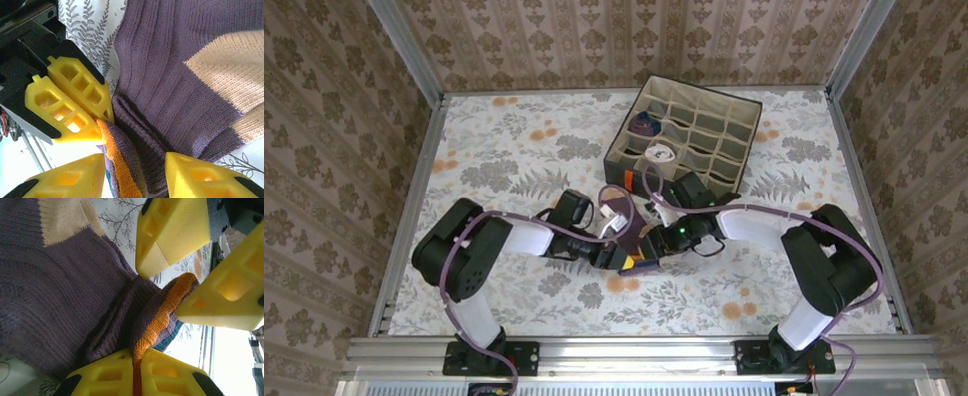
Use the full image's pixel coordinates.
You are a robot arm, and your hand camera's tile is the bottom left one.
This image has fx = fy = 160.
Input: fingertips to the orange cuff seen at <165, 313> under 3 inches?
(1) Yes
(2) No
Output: 1
